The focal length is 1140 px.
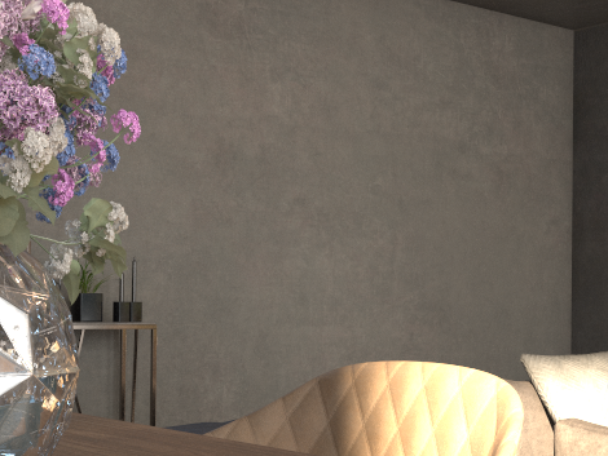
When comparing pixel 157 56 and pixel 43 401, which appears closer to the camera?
pixel 43 401

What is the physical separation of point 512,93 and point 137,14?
8.99 ft

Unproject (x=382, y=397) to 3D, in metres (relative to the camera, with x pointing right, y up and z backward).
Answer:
(0.11, -0.24, -1.60)

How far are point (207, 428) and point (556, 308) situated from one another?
489cm

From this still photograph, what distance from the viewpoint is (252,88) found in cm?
603

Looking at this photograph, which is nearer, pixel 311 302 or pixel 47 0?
pixel 47 0

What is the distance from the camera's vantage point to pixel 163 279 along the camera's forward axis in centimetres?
563

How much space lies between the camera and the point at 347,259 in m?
6.39

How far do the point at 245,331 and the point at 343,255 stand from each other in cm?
79

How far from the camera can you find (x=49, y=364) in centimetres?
76

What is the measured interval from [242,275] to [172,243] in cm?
46

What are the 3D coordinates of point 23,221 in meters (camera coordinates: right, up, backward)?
(-0.18, 0.00, -0.72)

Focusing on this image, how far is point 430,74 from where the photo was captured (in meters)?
6.86

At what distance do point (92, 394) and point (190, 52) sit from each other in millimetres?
1784

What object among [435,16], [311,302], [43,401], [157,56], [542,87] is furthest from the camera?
[542,87]

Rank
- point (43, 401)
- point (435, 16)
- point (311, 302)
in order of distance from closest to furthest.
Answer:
1. point (43, 401)
2. point (311, 302)
3. point (435, 16)

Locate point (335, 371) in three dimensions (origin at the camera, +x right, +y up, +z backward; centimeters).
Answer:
(5, -21, -167)

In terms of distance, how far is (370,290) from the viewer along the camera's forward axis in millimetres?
6491

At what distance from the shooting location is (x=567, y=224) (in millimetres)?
7613

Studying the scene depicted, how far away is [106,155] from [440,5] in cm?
623

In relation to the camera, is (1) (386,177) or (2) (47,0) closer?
(2) (47,0)

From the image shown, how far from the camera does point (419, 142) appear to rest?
6.78m

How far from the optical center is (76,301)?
5153 millimetres
